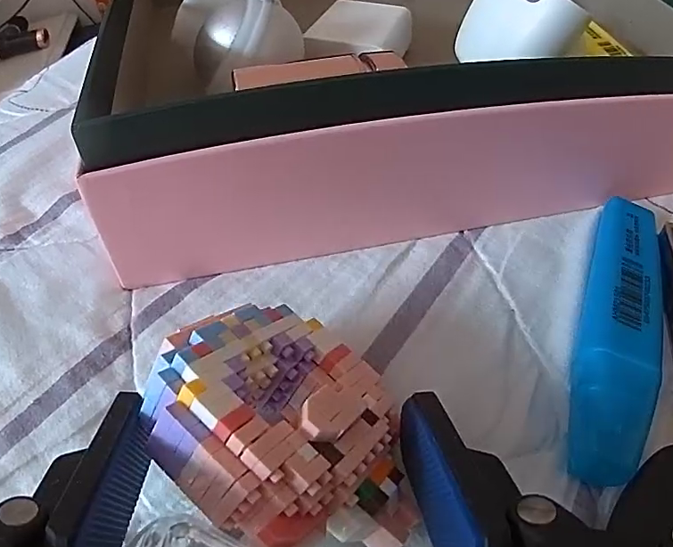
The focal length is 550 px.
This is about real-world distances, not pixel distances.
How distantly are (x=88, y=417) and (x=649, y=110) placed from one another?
195 mm

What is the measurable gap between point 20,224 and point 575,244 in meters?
0.198

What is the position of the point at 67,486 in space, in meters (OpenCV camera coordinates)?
(-0.043, 0.035, 0.077)

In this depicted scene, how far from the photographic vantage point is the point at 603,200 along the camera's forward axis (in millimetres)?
183

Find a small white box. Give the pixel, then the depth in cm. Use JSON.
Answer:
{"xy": [359, 26], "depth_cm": 22.4}

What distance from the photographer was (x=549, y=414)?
0.132 meters

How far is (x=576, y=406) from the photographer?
4.93 inches

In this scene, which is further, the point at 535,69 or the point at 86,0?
the point at 86,0

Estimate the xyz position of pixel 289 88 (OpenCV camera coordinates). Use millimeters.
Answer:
(-11, -46, 130)

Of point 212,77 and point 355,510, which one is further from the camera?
point 212,77

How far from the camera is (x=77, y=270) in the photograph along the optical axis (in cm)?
16.6

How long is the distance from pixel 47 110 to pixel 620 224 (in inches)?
10.02

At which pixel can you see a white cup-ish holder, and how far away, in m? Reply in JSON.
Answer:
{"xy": [515, 15], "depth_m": 0.193}

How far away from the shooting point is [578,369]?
0.428 ft

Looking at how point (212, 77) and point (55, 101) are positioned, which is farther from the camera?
point (55, 101)

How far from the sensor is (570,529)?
0.072m

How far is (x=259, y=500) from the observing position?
0.092 meters

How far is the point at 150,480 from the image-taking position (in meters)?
0.119

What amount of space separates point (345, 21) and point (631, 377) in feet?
0.612
